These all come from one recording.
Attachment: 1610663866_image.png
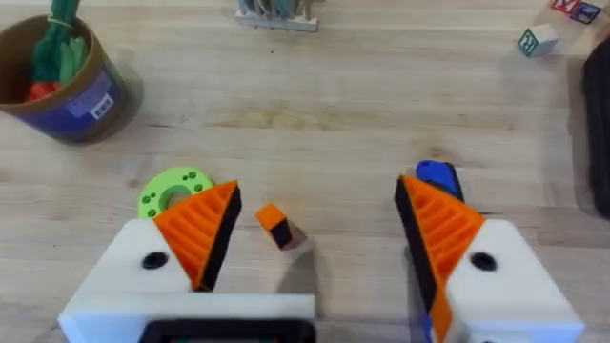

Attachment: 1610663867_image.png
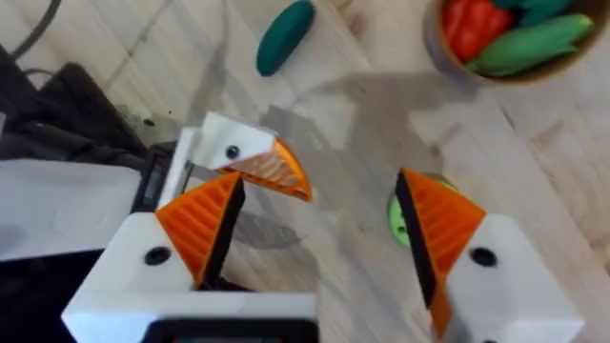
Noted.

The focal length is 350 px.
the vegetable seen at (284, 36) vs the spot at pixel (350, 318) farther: spot at pixel (350, 318)
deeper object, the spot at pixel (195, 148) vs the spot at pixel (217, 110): spot at pixel (217, 110)
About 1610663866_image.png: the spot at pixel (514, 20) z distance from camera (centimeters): 52.6
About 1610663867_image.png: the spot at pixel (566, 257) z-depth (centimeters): 41.5
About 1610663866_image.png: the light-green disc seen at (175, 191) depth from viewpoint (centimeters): 41.5
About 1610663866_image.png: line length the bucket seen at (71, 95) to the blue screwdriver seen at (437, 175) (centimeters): 41.6
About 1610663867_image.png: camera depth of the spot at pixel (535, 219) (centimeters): 41.0
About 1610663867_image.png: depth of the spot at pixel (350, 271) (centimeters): 45.2
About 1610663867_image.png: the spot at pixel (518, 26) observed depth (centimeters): 31.4
